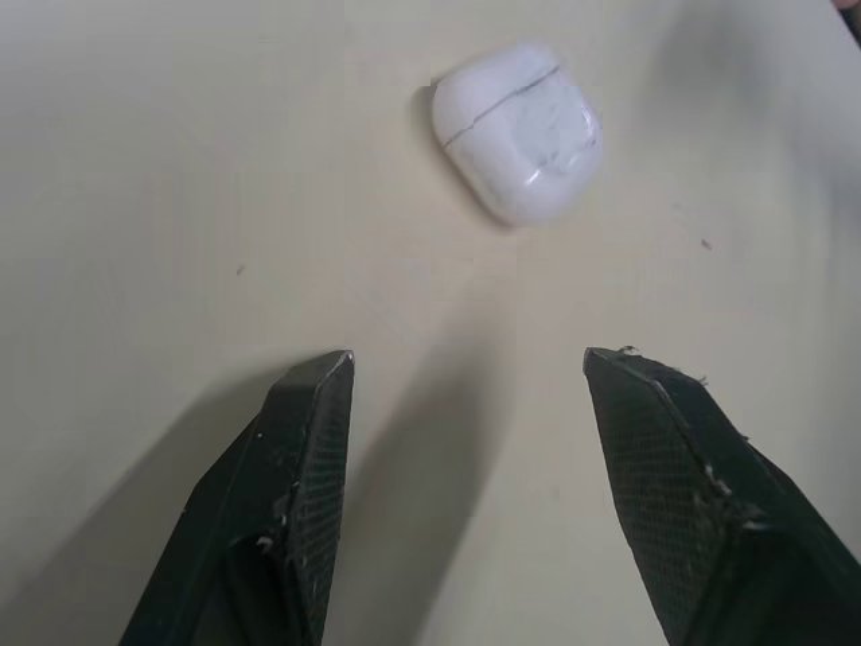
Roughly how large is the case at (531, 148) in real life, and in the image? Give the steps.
Actual size ≈ 4.3 cm
Edge pixels: (472, 63), (570, 203)
Size in the image = √((570 - 472)² + (203 - 63)²) = 171 px
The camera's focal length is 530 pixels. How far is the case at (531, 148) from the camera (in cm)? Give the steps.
Distance from the camera = focal length × actual size / size in the image = 530 × 4.3 / 171 = 13.3 cm
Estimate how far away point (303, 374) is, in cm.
9.1
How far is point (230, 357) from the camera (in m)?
0.09
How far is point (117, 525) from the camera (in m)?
0.08
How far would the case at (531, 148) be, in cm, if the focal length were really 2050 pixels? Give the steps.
Distance from the camera = focal length × actual size / size in the image = 2050 × 4.3 / 171 = 51.5 cm
